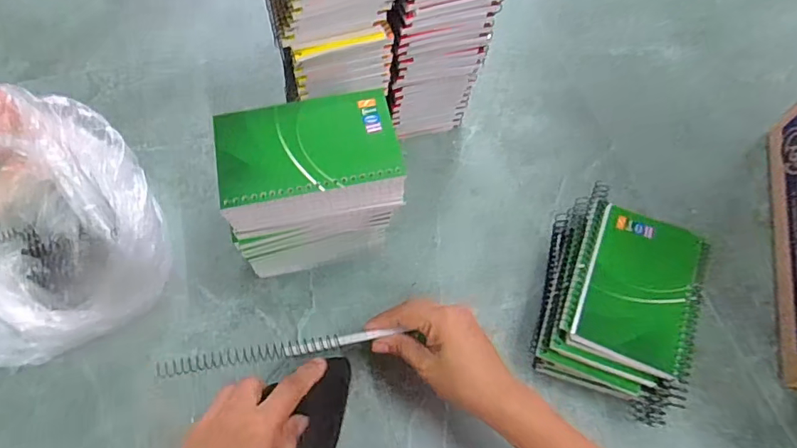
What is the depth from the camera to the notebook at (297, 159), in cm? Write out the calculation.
Edge pixels: (215, 165), (394, 129)
Real span across the line of sight ≈ 13.2 cm
Apparent span = √((394 − 215)² + (165 − 129)²) = 183 px
Focal length ≈ 500 px
Depth = focal length × real span / apparent span = 500 × 13.2 / 183 = 36.1 cm
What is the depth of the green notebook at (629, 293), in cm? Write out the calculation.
Edge pixels: (674, 225), (626, 367)
Real span across the line of sight ≈ 12.4 cm
Apparent span = √((674 − 626)² + (367 − 225)²) = 150 px
Depth = focal length × real span / apparent span = 500 × 12.4 / 150 = 41.3 cm
